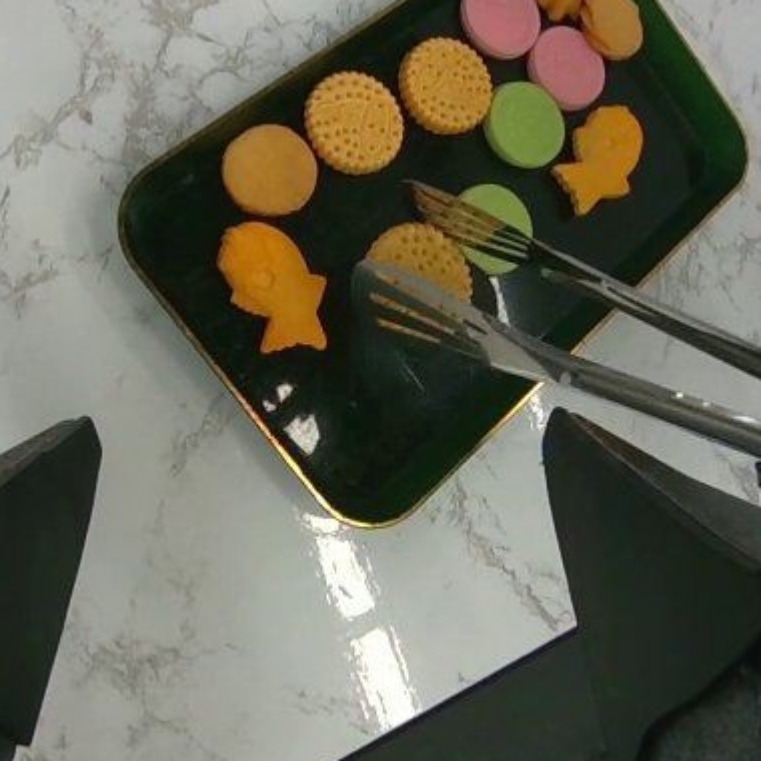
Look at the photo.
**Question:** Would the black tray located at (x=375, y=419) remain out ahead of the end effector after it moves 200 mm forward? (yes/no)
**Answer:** no

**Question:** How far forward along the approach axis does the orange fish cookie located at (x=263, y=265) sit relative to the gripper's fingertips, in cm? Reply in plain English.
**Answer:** The fingertips would come level with the orange fish cookie located at (x=263, y=265) after a forward move of 15.2 cm.

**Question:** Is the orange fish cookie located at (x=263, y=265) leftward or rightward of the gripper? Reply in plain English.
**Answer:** Compared with the jaws, the orange fish cookie located at (x=263, y=265) is off to the left.

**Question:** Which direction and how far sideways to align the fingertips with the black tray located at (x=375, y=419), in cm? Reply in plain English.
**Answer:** The lateral shift required before the jaws line up with the black tray located at (x=375, y=419) is 2.4 cm to the right.

